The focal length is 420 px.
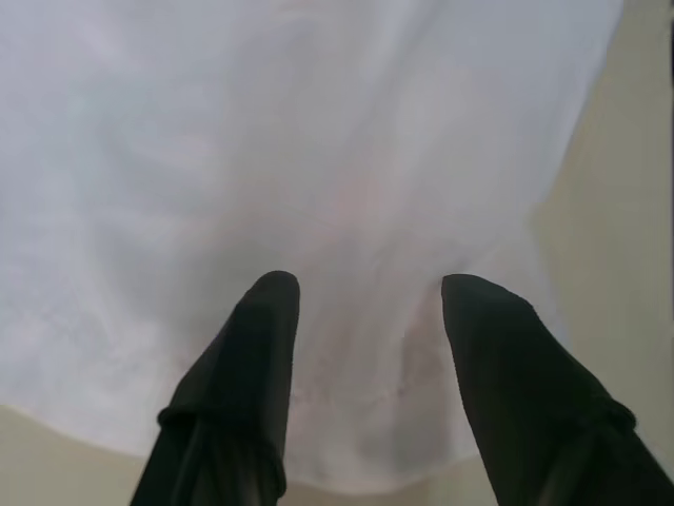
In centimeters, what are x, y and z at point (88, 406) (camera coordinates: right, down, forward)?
(-6.6, 4.0, 10.9)

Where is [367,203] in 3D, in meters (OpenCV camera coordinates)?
(0.008, -0.014, 0.111)

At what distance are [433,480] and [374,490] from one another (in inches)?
0.60

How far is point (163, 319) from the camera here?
11.1 centimetres

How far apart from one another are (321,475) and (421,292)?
54 mm

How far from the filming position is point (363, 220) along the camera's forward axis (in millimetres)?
111

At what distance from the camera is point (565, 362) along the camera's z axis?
0.066m

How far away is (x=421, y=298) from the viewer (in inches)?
4.34

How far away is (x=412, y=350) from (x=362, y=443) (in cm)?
2.7

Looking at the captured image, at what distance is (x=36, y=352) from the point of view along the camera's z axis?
0.362 feet

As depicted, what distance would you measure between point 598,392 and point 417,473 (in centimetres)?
5.7

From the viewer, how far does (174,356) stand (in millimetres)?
110

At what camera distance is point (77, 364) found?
11.1 centimetres

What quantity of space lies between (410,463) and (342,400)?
0.023 meters

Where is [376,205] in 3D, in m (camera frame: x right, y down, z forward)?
(0.010, -0.013, 0.111)

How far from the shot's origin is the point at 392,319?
0.108m

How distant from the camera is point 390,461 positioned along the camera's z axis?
10.6 centimetres
